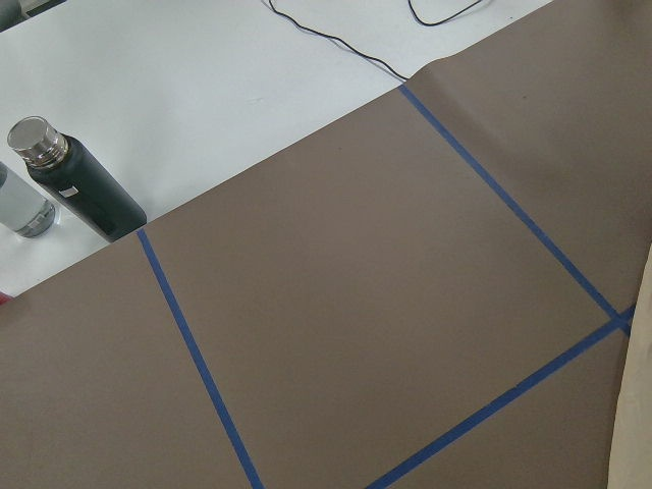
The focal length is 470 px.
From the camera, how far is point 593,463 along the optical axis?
1.449 ft

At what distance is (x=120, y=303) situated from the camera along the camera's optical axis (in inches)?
22.32

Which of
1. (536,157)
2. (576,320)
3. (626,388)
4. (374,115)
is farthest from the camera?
(374,115)

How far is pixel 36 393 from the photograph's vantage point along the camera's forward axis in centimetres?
53.1

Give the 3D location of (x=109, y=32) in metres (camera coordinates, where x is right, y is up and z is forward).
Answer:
(-0.428, 0.425, 0.933)

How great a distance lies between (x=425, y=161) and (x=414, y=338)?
0.230 metres

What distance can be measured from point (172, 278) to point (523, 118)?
1.601ft

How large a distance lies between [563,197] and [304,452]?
412mm

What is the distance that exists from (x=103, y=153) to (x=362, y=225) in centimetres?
49.8

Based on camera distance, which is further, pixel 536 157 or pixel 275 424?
pixel 536 157

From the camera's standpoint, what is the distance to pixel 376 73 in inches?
32.06

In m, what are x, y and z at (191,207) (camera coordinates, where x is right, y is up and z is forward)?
(-0.175, 0.052, 0.614)

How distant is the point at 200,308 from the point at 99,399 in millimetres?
145

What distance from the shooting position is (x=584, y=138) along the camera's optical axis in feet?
1.943

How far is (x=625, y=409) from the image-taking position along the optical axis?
454 mm

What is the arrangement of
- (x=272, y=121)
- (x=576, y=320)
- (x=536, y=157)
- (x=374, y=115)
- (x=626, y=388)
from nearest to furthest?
(x=626, y=388) < (x=576, y=320) < (x=536, y=157) < (x=374, y=115) < (x=272, y=121)

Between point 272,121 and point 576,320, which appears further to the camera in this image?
point 272,121

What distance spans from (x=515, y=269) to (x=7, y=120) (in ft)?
2.942

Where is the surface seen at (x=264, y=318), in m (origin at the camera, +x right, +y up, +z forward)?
(-0.071, -0.081, 0.539)

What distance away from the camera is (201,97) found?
834mm

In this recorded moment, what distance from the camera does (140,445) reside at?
0.494m

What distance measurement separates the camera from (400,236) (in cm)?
56.3

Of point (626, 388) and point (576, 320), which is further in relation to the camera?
point (576, 320)
